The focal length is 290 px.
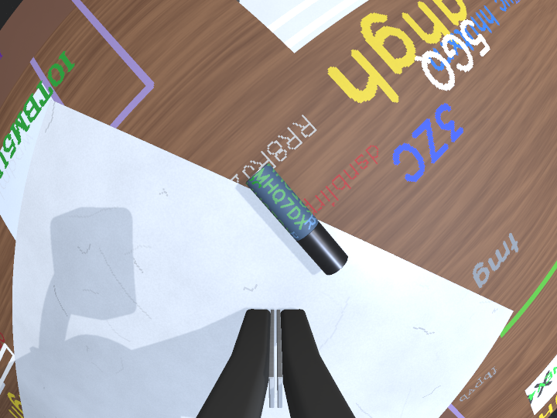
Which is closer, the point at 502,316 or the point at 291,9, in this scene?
the point at 291,9

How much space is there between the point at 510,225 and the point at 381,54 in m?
0.100

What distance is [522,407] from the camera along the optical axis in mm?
131

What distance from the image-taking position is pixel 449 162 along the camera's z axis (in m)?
0.104

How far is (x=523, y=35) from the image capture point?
0.096 m

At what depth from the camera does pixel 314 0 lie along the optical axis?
0.094 meters

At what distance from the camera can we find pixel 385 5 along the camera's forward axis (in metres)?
0.095

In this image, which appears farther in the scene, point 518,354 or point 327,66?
point 518,354

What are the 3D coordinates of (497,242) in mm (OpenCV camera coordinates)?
(105, 16, 110)

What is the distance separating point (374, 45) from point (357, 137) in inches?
1.55

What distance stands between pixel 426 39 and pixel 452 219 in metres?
0.078

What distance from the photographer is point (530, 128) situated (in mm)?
103

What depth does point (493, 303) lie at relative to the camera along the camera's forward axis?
0.114 m

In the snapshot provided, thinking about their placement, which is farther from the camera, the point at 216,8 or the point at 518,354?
the point at 518,354

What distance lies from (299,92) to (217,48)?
0.036 meters

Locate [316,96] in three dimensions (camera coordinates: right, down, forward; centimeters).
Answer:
(1.4, -4.1, 10.0)

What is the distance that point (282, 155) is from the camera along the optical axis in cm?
10.3
